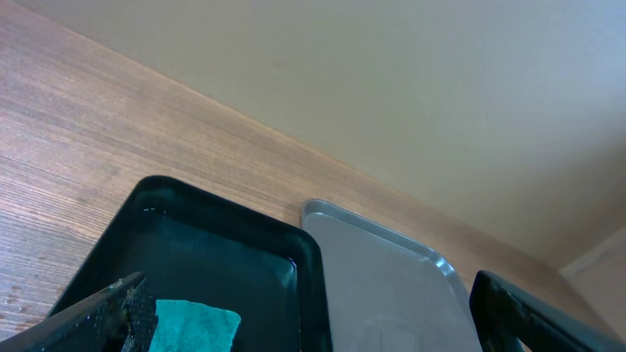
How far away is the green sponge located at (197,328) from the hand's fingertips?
6.1 in.
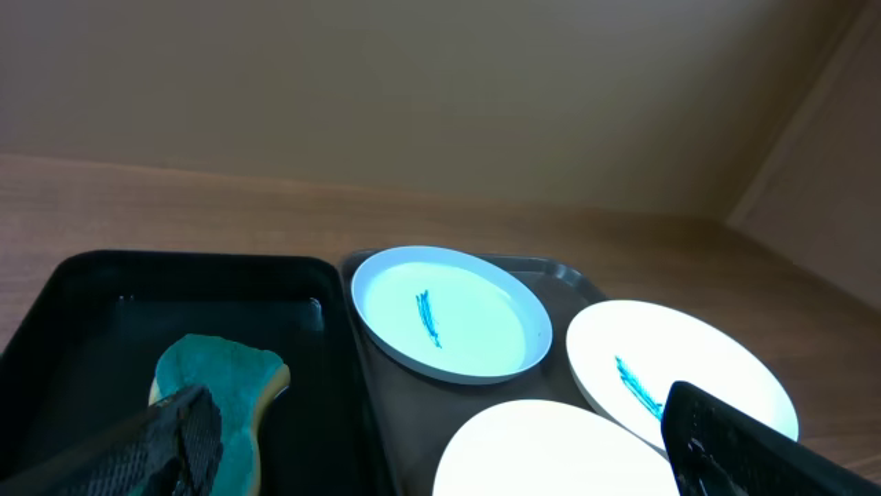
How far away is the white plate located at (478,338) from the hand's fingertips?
12.2 in.
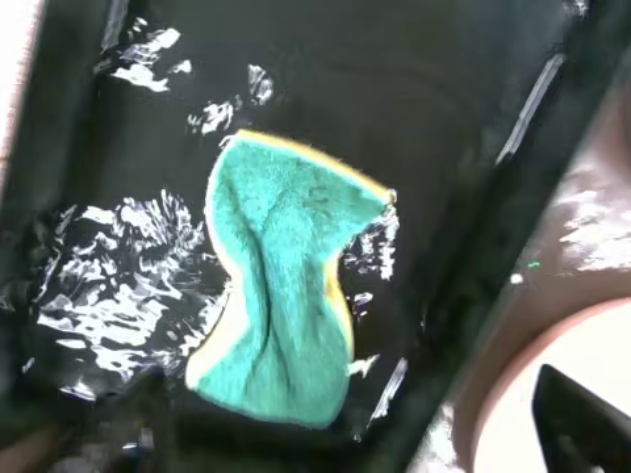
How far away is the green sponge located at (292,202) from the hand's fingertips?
3.6 in.
